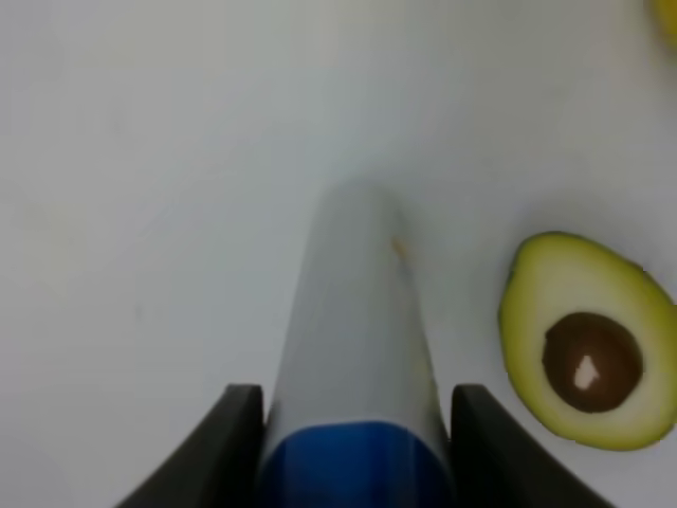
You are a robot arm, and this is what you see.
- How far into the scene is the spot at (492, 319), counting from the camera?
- 28.6 cm
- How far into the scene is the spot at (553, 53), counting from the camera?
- 24.6 cm
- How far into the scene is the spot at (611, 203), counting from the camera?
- 26.9 cm
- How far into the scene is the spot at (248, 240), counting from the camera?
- 26.9 cm
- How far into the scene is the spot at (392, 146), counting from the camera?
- 25.7 cm
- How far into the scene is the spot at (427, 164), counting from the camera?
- 26.0 cm
